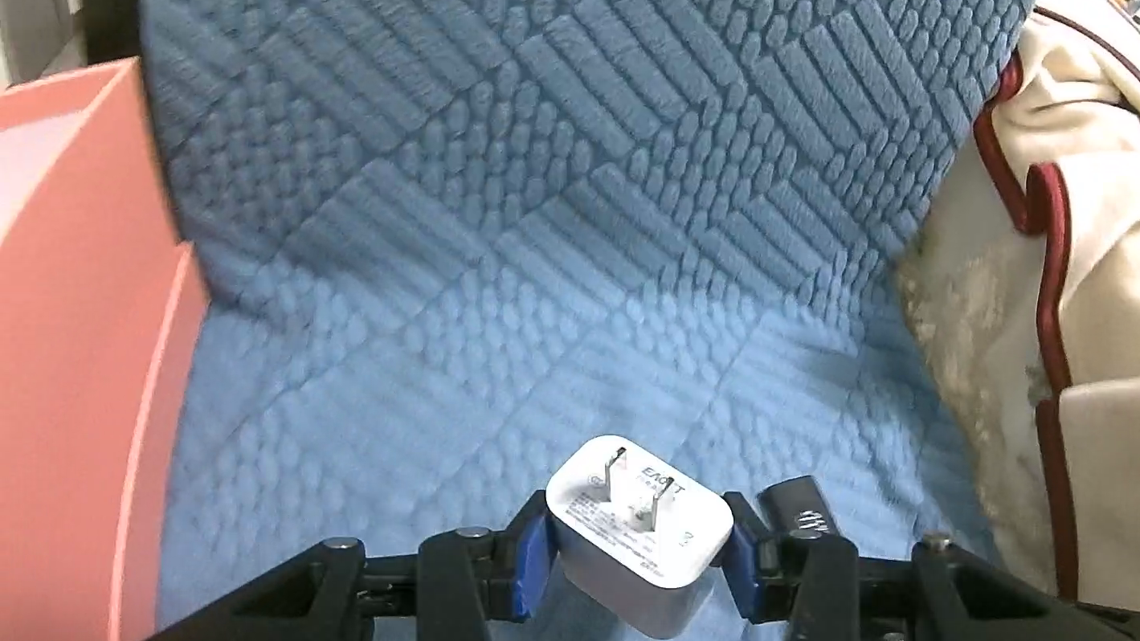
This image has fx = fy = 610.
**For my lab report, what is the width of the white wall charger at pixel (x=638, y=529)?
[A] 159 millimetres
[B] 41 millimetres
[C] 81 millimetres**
B

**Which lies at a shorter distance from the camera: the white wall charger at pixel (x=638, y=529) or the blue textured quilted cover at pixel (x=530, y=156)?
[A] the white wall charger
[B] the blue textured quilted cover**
A

